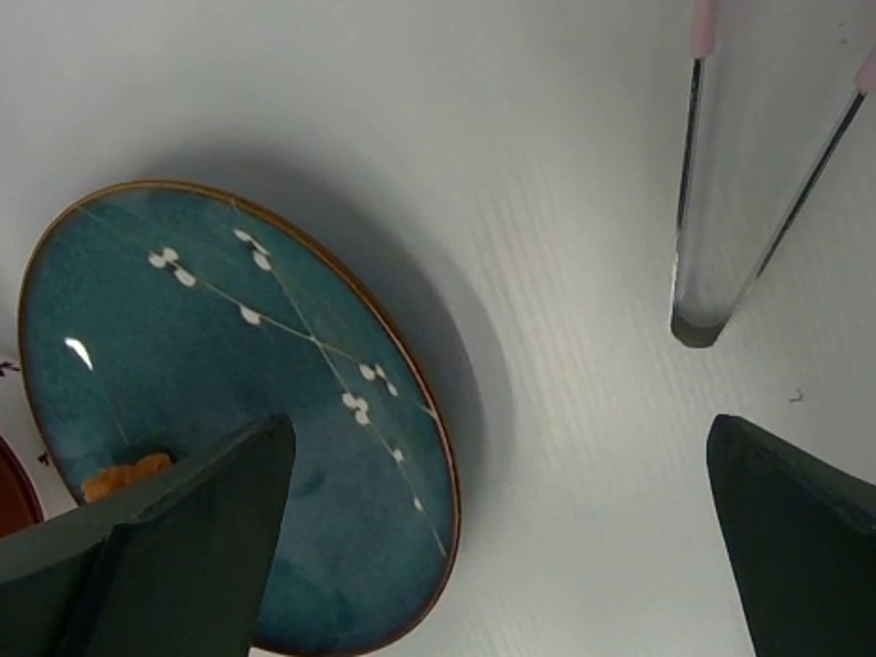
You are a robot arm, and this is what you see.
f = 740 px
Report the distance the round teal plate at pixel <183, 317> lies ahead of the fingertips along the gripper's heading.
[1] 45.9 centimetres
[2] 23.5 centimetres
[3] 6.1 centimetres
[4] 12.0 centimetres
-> 4
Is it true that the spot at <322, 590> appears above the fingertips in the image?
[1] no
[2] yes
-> 1
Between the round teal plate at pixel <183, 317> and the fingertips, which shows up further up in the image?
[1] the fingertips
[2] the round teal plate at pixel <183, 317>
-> 2
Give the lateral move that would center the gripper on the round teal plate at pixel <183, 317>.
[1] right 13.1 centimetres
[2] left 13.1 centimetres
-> 2
